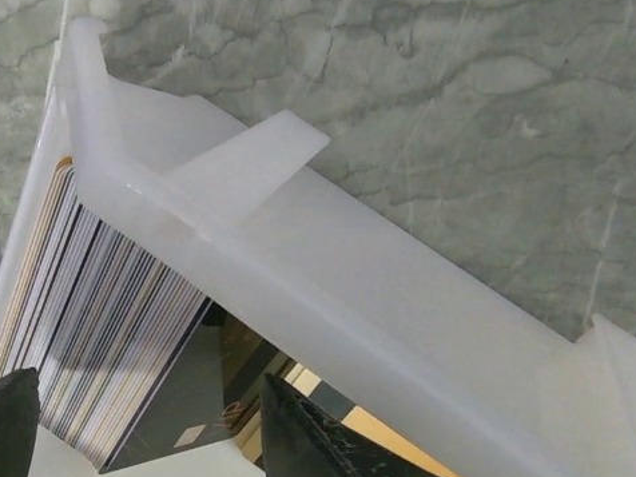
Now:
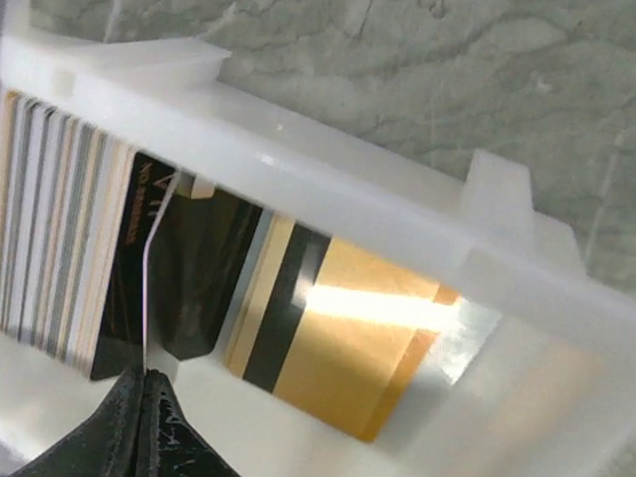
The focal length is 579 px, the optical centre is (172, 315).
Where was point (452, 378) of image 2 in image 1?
hidden
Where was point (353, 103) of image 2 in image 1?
[319, 151]
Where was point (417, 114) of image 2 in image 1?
[390, 162]
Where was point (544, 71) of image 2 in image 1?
[529, 114]
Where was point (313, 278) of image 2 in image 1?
hidden
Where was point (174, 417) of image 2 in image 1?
on the gripper
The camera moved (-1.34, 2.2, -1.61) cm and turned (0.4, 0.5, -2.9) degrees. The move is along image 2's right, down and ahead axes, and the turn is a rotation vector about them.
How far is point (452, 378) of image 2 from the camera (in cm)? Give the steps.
In image 1: hidden, so can't triangulate
Estimated depth ≈ 18.5 cm
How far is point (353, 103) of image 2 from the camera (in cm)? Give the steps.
In image 1: (319, 151)
Lens distortion: small
Corrected for the turn = (319, 151) rotated by (-0.4, -0.5, 2.9) degrees = (321, 163)
Shift in y = 163 - 103 = 60 px
Pixels from centre = 163 - 315 = -152 px
Depth = (focal length × move down - pixels from centre × move ahead) / shift = (579 × 2.2 - (-152) × (-1.61)) / 60 = (1273.8 - 244.72) / 60 = 1029.08 / 60 = 17.2 cm
